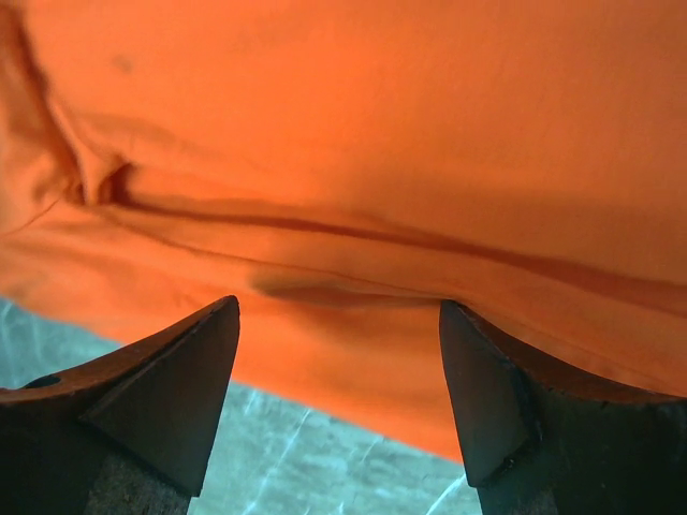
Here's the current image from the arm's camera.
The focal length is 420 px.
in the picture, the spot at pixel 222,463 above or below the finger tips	below
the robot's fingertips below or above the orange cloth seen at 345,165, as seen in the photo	below
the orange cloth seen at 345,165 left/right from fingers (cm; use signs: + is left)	-0.3
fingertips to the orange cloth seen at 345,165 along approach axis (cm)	3.5
